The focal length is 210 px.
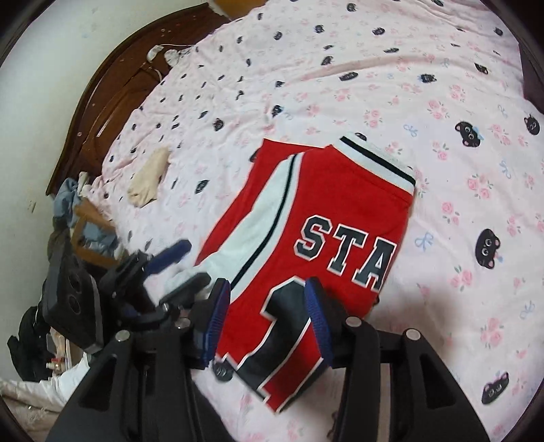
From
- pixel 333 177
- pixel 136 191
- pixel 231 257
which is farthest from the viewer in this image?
pixel 136 191

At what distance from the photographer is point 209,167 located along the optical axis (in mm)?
358

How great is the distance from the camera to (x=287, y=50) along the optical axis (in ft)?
1.415

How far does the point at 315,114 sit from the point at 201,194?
213 millimetres

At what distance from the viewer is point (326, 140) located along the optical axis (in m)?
0.231

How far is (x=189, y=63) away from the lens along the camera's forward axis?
706 mm

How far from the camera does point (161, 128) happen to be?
2.407ft

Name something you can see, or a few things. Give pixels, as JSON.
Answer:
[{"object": "wooden headboard", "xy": [102, 102]}]

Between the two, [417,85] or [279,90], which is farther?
[279,90]

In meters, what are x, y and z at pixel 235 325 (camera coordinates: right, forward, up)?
(-0.028, 0.173, -0.088)

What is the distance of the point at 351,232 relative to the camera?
0.486 feet

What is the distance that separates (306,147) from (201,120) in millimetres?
386

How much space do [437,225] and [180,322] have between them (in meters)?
0.187

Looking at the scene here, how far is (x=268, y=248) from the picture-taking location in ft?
0.604

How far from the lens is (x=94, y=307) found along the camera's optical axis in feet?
0.418

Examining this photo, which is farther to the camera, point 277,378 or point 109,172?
point 109,172

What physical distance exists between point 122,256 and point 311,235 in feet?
2.841

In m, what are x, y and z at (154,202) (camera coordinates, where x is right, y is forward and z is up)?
(-0.256, 0.429, 0.059)
